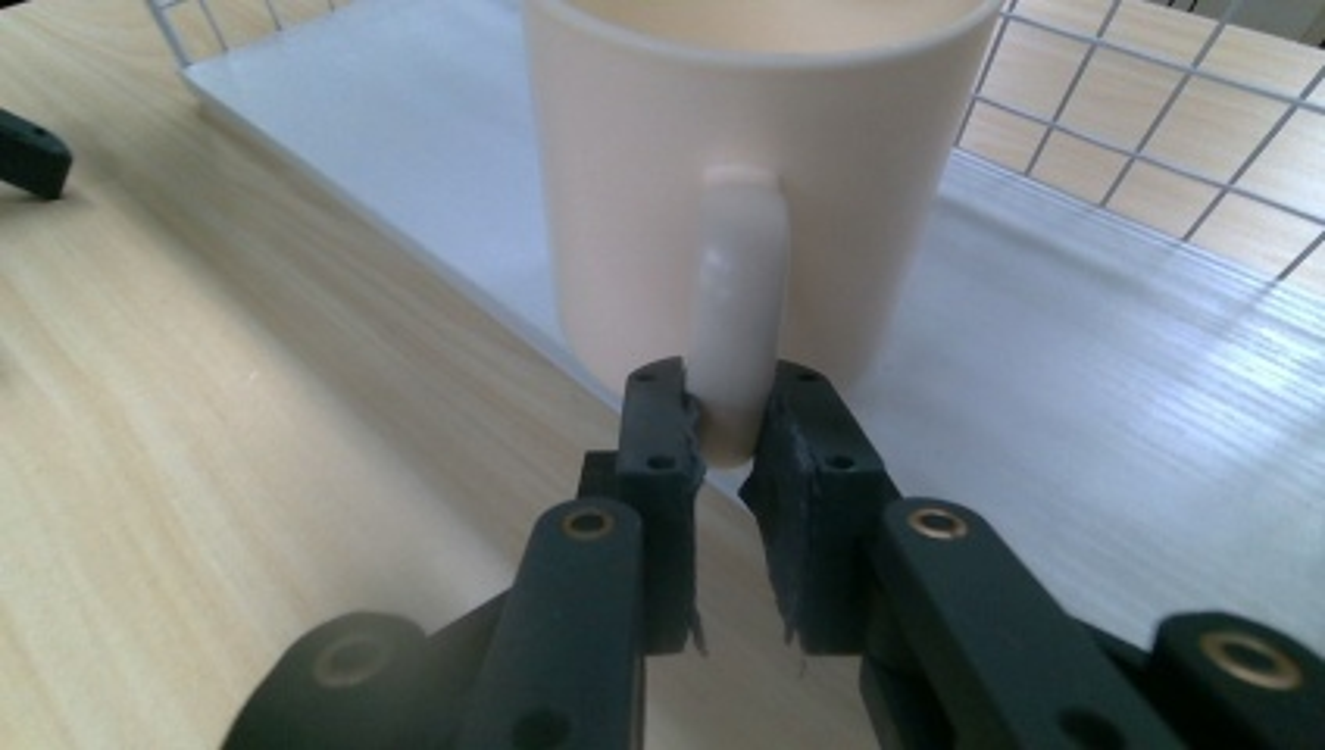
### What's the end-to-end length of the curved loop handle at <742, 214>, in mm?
43 millimeters.

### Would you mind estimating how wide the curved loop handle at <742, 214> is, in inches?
0.4 inches.

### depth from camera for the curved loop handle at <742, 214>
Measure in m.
0.083 meters.

